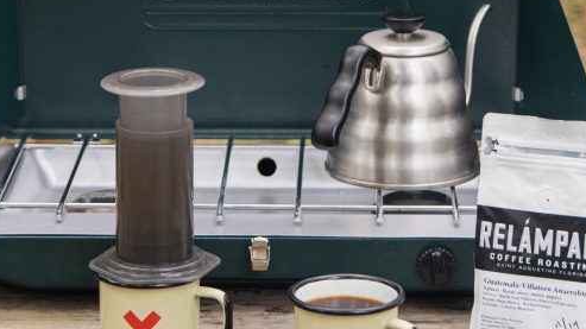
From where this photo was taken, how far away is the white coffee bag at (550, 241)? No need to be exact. 160 cm.
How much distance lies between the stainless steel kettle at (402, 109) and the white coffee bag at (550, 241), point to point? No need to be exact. 19 cm.
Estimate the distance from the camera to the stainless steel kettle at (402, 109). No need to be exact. 171 cm.
